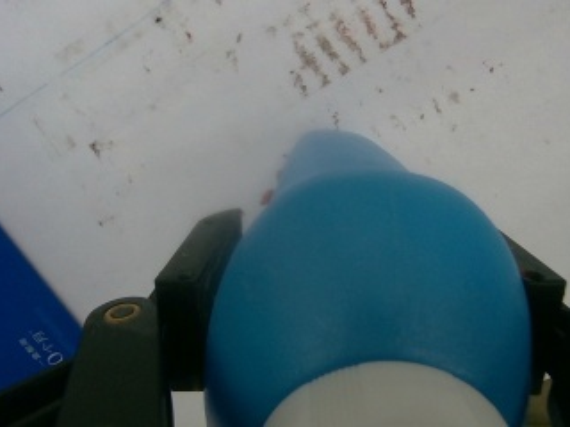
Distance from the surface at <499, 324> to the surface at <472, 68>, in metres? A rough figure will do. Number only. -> 0.17
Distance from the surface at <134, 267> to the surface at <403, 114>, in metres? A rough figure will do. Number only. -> 0.18
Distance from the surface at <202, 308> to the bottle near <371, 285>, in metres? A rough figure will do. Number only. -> 0.03
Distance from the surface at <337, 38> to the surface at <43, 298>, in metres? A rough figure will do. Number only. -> 0.22
